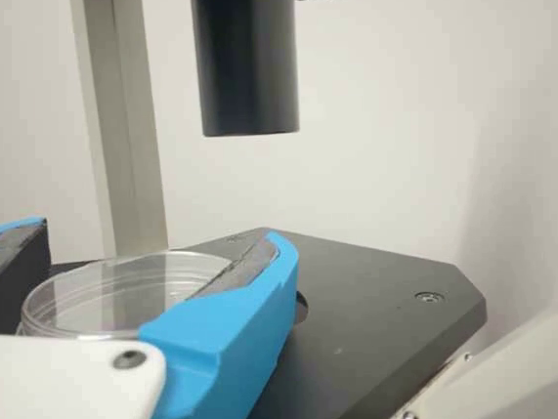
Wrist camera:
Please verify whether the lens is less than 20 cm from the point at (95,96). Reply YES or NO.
NO.
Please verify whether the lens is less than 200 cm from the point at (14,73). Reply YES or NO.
YES.
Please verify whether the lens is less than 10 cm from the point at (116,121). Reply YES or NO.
NO.
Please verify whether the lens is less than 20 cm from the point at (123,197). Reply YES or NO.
NO.
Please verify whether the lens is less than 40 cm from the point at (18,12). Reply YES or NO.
NO.
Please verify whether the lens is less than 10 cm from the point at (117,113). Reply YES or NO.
NO.
